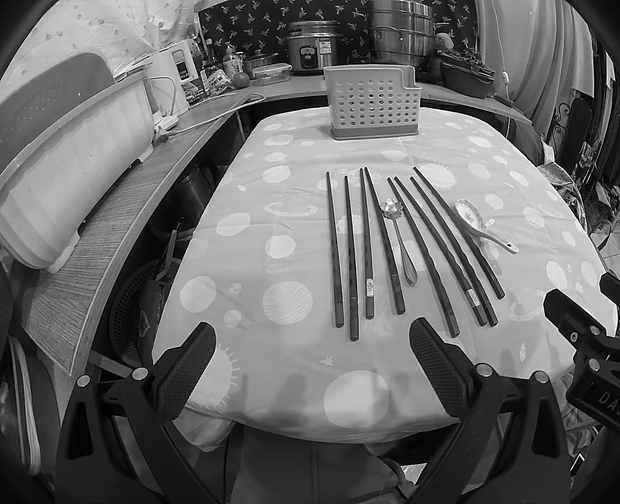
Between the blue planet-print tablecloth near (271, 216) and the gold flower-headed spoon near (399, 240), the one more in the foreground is the gold flower-headed spoon.
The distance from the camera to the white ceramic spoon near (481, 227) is 0.247 m.
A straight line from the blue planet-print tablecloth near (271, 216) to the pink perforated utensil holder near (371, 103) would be 0.289 m long.
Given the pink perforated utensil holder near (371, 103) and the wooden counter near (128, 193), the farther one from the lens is the pink perforated utensil holder.
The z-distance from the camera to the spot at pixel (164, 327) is 0.218 m.
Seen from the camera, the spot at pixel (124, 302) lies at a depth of 0.464 m.
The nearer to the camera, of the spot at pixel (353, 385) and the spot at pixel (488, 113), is the spot at pixel (353, 385).
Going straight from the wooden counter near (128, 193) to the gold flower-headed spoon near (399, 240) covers 0.398 m.
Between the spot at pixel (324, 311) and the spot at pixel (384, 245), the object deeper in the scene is the spot at pixel (384, 245).
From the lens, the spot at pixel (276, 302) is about 0.226 m away.
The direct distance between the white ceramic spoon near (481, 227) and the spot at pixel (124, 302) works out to 0.747 m.
